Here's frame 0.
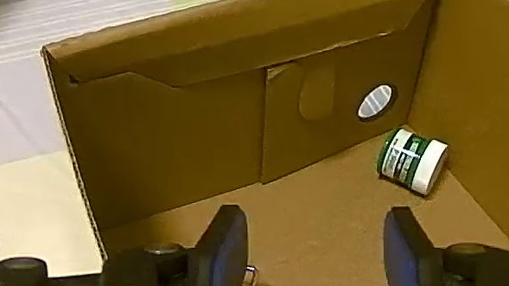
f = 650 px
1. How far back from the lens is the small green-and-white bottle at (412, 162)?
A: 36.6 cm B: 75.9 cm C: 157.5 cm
A
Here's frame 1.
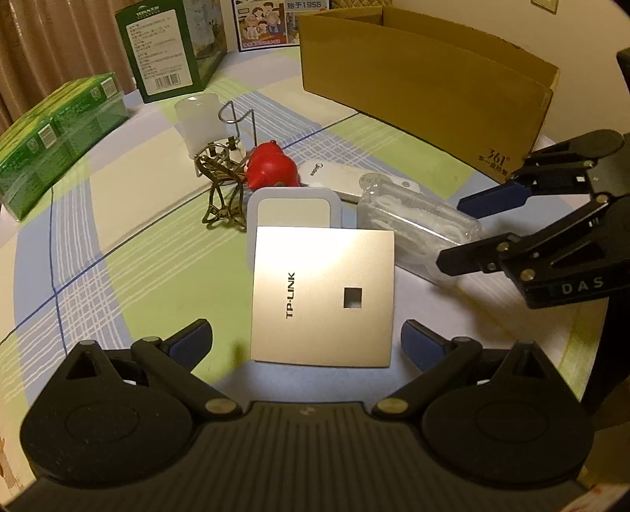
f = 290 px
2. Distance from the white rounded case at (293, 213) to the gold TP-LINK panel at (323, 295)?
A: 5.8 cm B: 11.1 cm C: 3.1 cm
A
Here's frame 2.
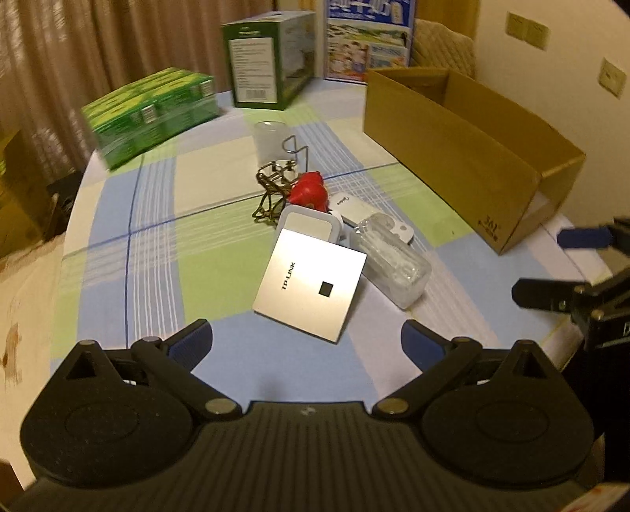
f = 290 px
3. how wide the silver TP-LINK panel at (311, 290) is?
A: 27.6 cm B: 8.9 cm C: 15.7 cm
B
